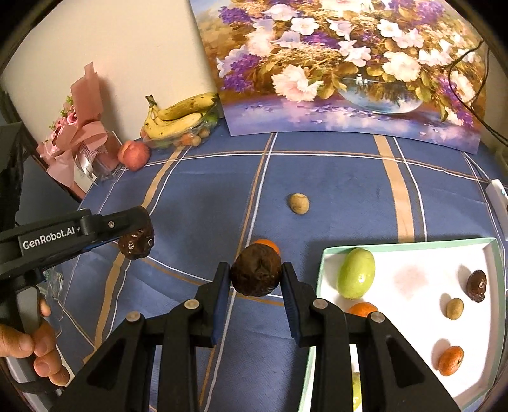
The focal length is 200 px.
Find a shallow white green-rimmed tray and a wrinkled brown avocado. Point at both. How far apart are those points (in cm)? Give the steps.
Shallow white green-rimmed tray: at (408, 293), depth ≈ 15.1 cm
Wrinkled brown avocado: at (256, 271), depth ≈ 10.0 cm
Offset across the image ≈ 17.8 cm
Depth offset = 15.1 − 10.0 = 5.1 cm
Straight-line distance = √(offset across the image² + depth offset²) = √(17.8² + 5.1²) = 18.5 cm
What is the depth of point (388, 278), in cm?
16.9
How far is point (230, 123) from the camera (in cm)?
36.2
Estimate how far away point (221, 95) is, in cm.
32.2
